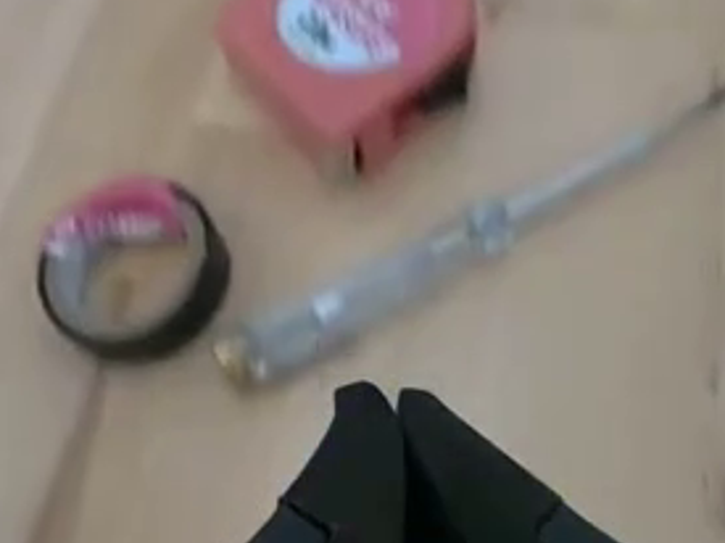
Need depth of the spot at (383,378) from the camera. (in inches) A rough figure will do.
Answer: Roughly 7 inches
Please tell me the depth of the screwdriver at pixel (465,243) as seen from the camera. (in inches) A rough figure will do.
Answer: Roughly 8 inches
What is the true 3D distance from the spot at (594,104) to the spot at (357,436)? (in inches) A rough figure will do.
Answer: Roughly 6 inches
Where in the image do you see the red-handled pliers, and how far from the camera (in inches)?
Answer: Not in view
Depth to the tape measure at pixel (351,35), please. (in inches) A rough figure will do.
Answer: Roughly 8 inches
